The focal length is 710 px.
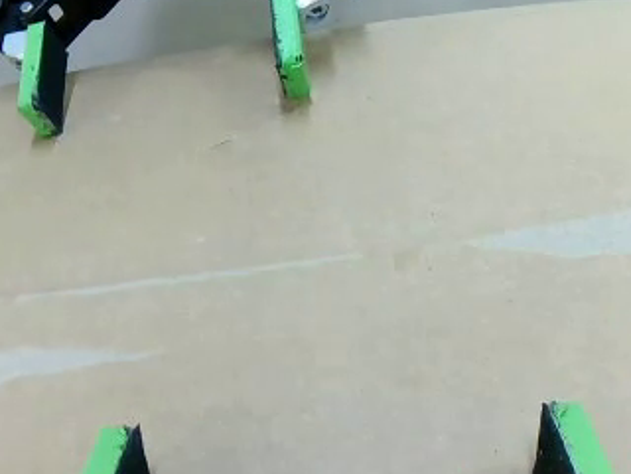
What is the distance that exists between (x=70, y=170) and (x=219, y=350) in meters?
0.087

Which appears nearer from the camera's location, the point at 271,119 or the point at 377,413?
the point at 377,413

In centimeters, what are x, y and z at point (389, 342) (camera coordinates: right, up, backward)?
(1.8, -2.5, -16.6)

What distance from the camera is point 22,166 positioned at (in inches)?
8.66

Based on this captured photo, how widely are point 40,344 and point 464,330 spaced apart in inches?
4.19

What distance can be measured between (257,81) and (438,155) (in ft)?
0.229

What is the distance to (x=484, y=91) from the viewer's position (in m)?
0.223

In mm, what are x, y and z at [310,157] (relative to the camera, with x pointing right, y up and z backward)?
(-1, 24, -213)

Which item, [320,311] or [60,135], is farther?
[60,135]

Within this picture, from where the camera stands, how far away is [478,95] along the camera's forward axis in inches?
8.75

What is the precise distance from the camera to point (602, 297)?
6.59 inches

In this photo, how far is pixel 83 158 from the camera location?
0.719 ft

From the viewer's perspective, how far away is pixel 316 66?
240 mm

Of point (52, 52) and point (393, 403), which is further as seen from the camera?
point (52, 52)

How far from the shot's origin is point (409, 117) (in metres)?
0.219

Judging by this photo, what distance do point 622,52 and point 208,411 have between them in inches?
7.35

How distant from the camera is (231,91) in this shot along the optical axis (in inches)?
9.24

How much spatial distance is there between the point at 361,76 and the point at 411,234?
70 millimetres

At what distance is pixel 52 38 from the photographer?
23.6cm

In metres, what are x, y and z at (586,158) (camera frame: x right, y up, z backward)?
(0.080, 0.023, -0.198)

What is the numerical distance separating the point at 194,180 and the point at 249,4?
0.324m
